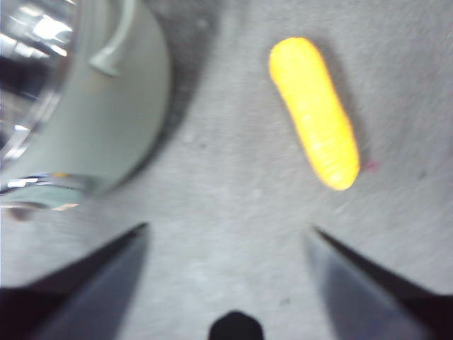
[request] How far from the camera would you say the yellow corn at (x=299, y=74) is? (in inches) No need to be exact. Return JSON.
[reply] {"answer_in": 10}
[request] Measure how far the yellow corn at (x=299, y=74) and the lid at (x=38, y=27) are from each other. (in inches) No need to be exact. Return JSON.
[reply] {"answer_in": 10}
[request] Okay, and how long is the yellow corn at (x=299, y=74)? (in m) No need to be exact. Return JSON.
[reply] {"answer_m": 0.13}
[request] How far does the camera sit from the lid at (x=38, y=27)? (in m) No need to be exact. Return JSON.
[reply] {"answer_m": 0.32}
